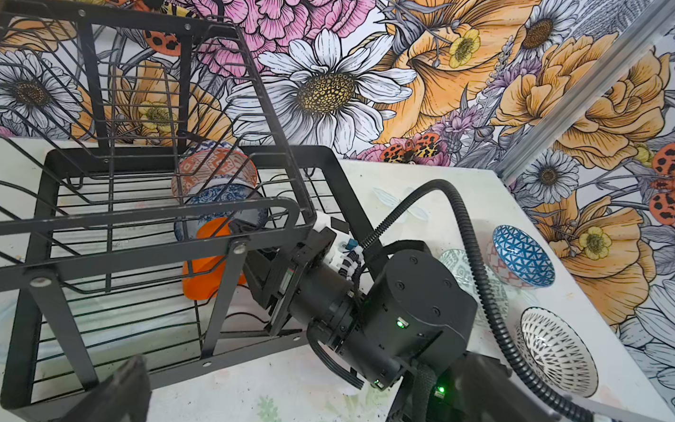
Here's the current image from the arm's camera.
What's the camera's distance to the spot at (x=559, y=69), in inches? approximately 27.3 inches
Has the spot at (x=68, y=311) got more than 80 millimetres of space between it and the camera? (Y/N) Y
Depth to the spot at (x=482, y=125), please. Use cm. approximately 75.5 centimetres
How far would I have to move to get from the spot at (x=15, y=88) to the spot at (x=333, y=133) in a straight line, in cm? approximately 50.5 centimetres
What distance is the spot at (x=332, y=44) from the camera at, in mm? approximately 499 millimetres
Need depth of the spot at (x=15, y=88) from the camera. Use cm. approximately 40.3 centimetres
